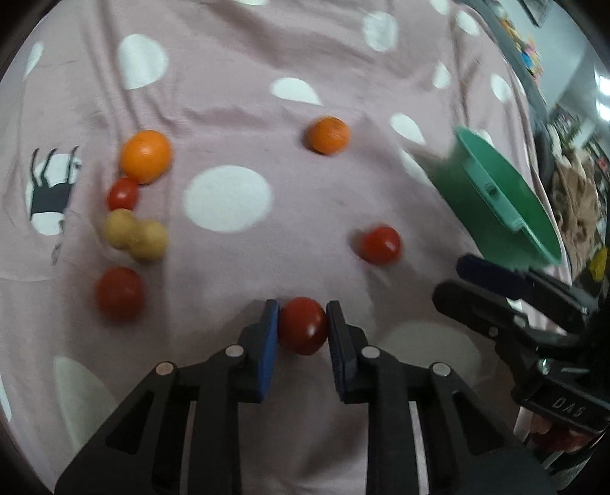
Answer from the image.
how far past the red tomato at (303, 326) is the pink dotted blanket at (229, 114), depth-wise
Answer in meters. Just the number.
0.087

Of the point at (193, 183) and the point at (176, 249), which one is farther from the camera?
point at (193, 183)

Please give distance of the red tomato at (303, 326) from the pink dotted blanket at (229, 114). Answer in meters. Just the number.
0.200

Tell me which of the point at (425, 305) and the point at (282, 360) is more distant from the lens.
point at (425, 305)

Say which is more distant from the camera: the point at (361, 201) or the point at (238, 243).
point at (361, 201)

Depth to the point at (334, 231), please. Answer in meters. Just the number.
0.169

